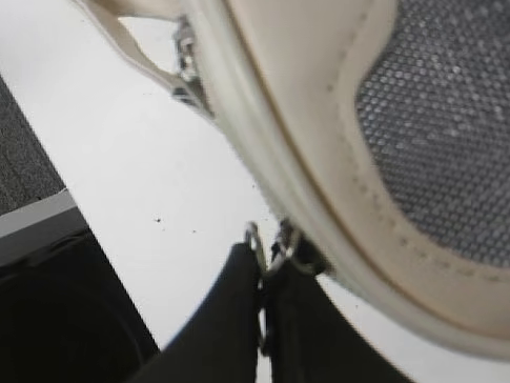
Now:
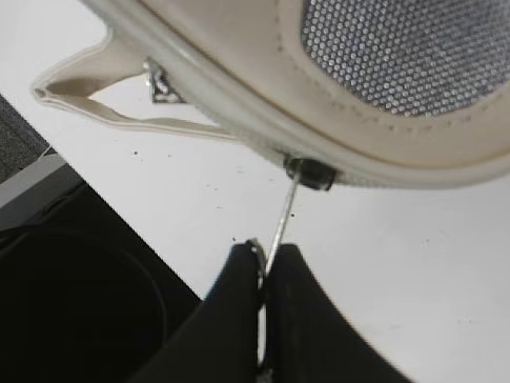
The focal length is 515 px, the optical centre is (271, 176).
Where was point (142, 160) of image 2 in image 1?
[163, 230]
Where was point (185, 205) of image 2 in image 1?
[198, 288]
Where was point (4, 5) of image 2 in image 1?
[62, 37]
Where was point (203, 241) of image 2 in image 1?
hidden
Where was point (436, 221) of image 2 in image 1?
[486, 374]
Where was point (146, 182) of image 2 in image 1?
[161, 252]
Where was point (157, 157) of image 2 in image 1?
[180, 227]
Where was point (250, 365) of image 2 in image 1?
on the gripper
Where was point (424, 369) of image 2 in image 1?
out of view
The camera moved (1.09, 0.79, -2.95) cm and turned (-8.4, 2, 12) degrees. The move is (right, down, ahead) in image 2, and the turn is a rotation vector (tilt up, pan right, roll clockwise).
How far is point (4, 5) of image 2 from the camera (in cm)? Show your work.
Same point in image 1: (62, 37)
Lens distortion: small
Without the rotation = (62, 37) rotated by (8.4, -2, -12) degrees = (-4, 2)
Disparity in x = -4 − 4 = -8 px, too small to triangulate
Estimated depth ≈ 27.3 cm
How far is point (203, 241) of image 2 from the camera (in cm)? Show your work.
Same point in image 1: hidden, so can't triangulate
Estimated depth ≈ 27.5 cm
